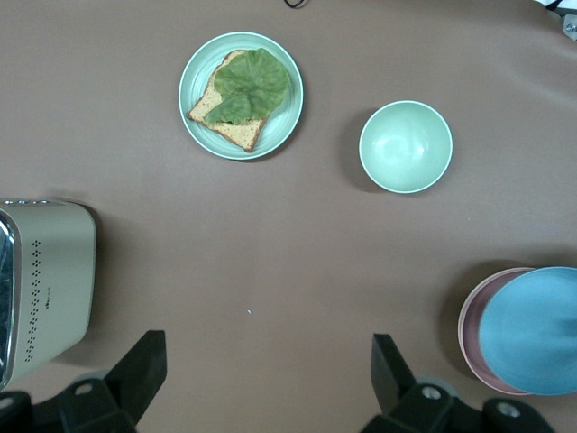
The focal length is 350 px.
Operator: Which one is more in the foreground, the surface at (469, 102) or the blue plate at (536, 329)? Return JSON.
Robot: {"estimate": "blue plate at (536, 329)"}
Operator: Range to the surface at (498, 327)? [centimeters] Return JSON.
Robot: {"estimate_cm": 48.4}
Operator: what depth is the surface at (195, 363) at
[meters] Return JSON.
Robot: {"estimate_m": 0.606}
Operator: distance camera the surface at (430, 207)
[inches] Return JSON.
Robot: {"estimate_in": 22.3}
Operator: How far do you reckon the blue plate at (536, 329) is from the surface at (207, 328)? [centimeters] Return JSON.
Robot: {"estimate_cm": 49.9}
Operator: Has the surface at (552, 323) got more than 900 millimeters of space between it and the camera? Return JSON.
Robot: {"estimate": false}
